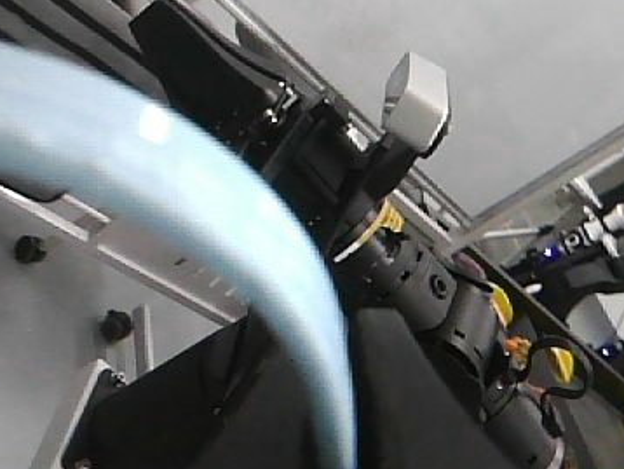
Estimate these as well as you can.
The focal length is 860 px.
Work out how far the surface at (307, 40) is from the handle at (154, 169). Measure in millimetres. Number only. 955
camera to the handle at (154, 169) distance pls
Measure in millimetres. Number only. 74
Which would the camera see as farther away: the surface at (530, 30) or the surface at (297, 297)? surface at (530, 30)
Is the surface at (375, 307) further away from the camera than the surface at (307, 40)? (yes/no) no
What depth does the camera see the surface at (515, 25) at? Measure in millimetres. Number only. 1036
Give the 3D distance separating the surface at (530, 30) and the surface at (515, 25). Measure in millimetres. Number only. 23
